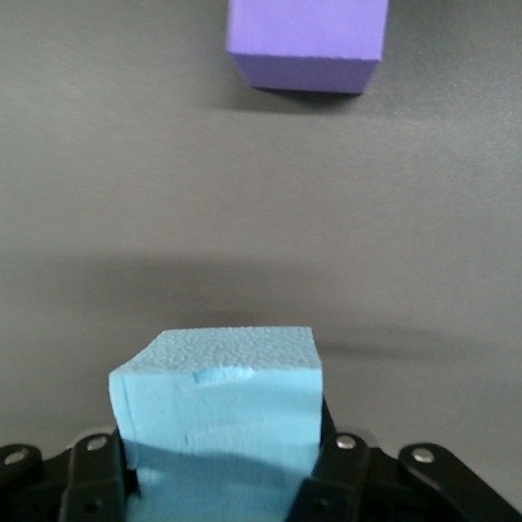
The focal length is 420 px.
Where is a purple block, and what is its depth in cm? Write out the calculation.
Position in the image: (307, 45)
Opposite edges: (226, 47), (383, 47)
Size in the image = 383 - 226 = 157 px
Physical size ≈ 6.3 cm
Depth = focal length · physical size / size in the image = 420 · 6.3 / 157 = 16.9 cm
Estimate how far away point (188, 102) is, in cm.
23.6
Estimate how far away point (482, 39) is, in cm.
21.0
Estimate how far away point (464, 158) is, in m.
0.22
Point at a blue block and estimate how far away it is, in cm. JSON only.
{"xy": [219, 407], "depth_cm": 11.2}
